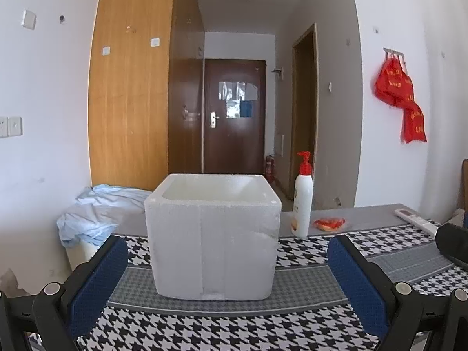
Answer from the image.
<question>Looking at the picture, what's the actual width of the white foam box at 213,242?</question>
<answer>It measures about 17.6 cm.</answer>
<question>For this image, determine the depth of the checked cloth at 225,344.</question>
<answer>I'd say 24.2 cm.</answer>
